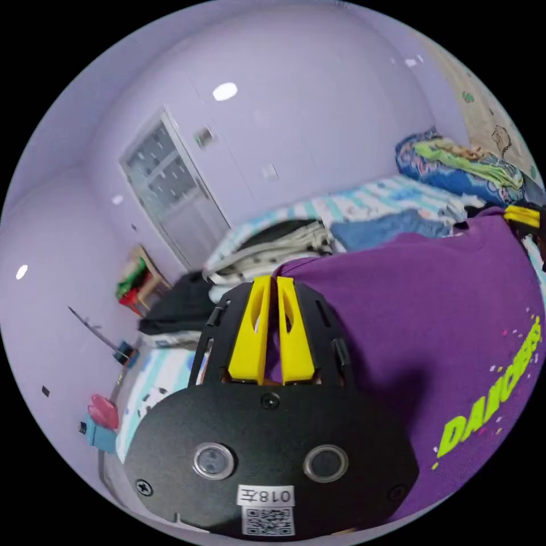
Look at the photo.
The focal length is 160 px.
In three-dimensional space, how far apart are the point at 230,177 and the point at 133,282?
7.2 feet
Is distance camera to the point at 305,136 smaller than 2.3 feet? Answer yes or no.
no
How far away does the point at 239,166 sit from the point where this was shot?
4.3 feet
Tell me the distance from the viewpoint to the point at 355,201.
3.3 feet
